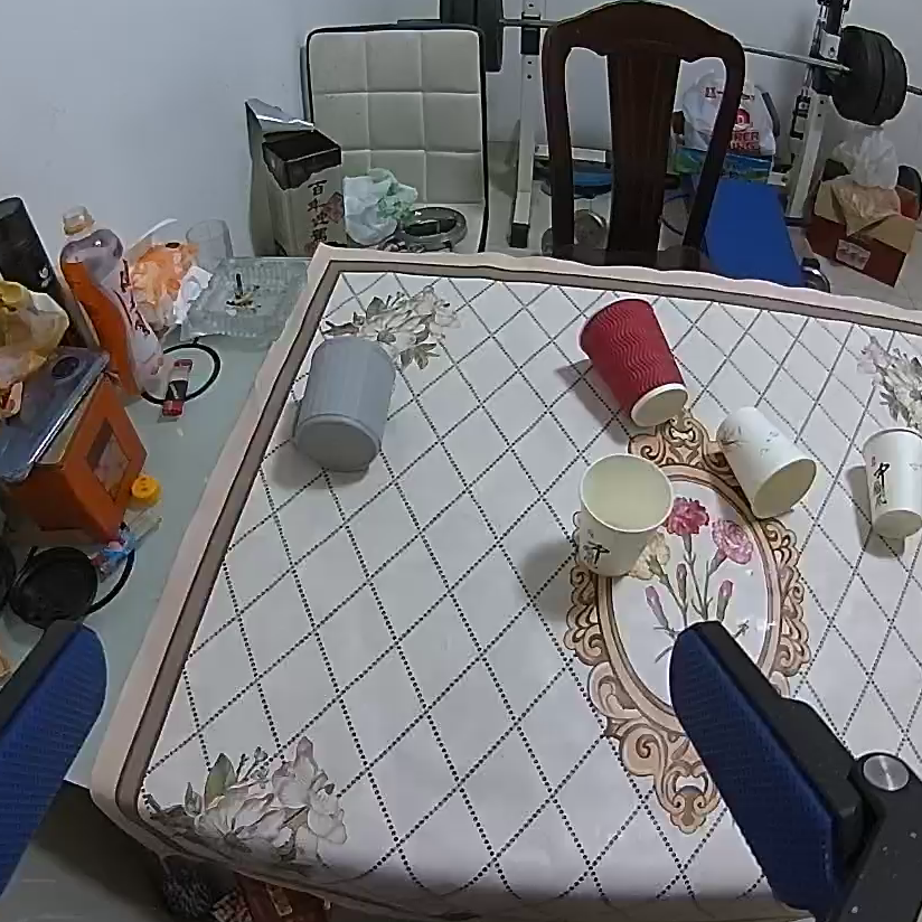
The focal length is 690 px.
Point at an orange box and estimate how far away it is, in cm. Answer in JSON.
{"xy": [76, 467], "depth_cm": 55.5}
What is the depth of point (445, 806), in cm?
43.1
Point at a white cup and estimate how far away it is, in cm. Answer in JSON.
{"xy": [767, 460], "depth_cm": 52.9}
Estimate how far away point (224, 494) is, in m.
0.638
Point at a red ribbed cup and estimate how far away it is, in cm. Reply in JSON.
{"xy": [633, 361], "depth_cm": 62.3}
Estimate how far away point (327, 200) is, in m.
1.256
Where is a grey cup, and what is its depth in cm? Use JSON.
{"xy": [342, 407], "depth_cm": 59.9}
